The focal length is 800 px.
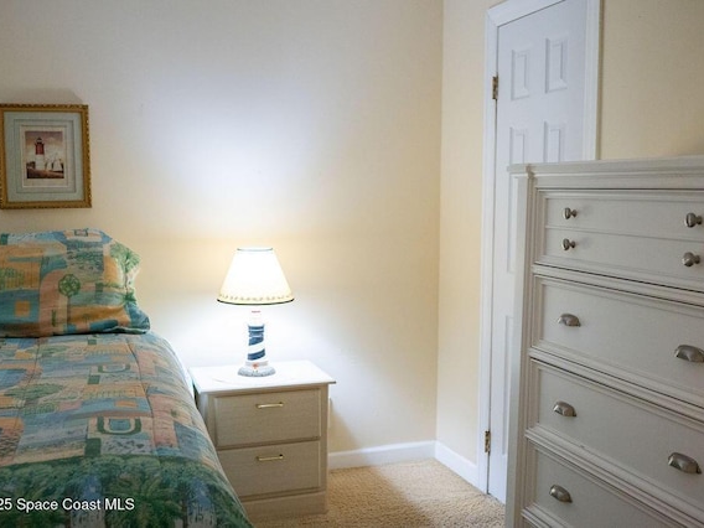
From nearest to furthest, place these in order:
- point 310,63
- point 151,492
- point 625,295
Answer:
point 151,492 → point 625,295 → point 310,63

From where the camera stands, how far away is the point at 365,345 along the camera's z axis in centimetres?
373

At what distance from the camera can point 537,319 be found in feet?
7.30

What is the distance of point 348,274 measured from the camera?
12.0 feet

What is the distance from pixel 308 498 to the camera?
10.5 feet

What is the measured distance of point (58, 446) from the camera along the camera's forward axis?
1633 millimetres

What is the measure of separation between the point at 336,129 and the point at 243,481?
1554 millimetres

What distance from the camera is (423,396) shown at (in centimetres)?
384

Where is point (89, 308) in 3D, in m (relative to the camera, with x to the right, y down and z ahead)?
(-0.93, 0.16, 2.86)

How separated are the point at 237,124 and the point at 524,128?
1.20m

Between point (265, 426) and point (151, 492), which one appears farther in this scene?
point (265, 426)

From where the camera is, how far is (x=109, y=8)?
125 inches

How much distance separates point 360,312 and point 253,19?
4.50 ft

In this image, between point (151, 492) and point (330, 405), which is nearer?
point (151, 492)

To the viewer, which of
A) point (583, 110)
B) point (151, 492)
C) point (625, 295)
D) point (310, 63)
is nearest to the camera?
point (151, 492)

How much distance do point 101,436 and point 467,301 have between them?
2149 mm

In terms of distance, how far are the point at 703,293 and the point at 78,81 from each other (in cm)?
248

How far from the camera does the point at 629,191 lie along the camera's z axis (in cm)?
186

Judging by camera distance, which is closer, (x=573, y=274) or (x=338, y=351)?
(x=573, y=274)

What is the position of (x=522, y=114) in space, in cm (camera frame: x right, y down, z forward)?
(67, -58, 313)

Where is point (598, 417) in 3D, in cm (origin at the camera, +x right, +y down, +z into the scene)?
(61, 38, 200)

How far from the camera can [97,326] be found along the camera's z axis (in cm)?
284

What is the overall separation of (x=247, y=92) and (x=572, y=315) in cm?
189
